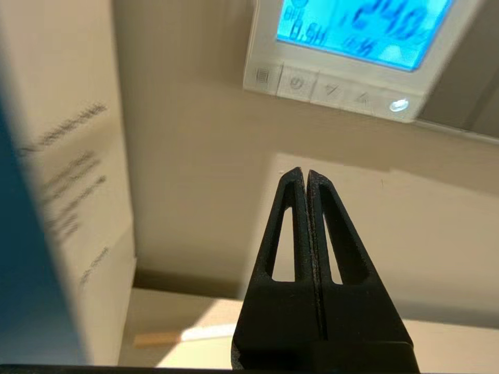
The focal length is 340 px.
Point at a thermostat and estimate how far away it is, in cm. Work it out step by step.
Position in the image: (350, 55)
Endpoints: (246, 61), (446, 61)
Apparent size = 446 − 246 = 200 px
Real size ≈ 8.9 cm
Distance = focal length × real size / apparent size = 340 × 8.9 / 200 = 15.1 cm
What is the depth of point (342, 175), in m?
0.22
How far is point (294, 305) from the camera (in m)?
0.08
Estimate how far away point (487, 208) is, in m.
0.24
